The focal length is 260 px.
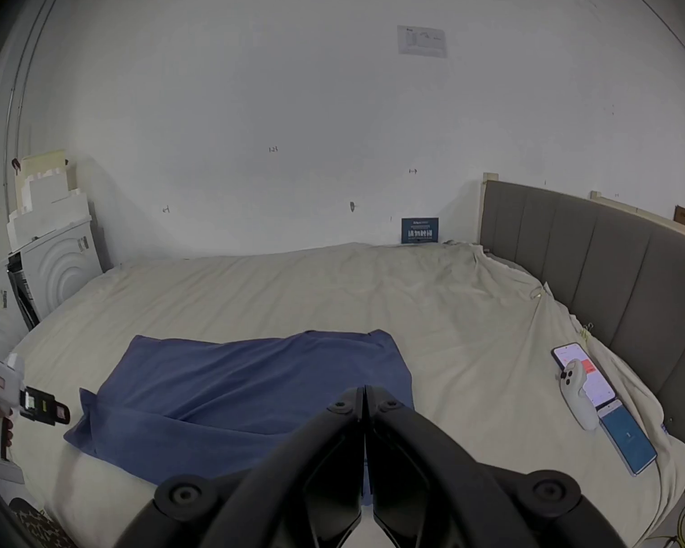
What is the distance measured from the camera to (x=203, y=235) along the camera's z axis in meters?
1.19

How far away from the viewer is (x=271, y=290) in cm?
76.4

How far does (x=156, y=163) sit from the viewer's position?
3.435 feet

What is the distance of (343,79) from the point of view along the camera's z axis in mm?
896

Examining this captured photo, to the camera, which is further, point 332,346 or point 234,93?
point 234,93

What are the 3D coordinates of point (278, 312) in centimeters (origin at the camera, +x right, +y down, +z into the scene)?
(-16.6, 9.8, 64.4)

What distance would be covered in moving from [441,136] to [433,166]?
14.2cm

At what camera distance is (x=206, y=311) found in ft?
2.18

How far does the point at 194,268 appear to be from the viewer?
1006 millimetres

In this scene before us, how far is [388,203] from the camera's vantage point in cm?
110.8

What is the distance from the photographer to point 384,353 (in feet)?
1.49

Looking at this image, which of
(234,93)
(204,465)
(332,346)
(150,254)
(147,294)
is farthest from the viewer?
(150,254)

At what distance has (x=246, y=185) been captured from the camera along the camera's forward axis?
109.5 cm

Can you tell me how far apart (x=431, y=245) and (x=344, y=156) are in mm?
542

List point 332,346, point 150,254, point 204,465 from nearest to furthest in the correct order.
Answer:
1. point 204,465
2. point 332,346
3. point 150,254

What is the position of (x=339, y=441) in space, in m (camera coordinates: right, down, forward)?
(-0.002, 0.053, 0.070)

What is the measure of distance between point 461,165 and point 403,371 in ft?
3.28

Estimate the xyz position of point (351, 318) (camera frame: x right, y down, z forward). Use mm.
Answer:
(20, 105, 600)

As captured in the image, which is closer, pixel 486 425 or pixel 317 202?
pixel 486 425

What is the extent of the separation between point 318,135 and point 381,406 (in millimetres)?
1128

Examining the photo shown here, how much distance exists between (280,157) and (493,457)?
3.953 ft

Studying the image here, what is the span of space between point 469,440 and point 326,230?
1.02 metres

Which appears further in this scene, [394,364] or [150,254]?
[150,254]
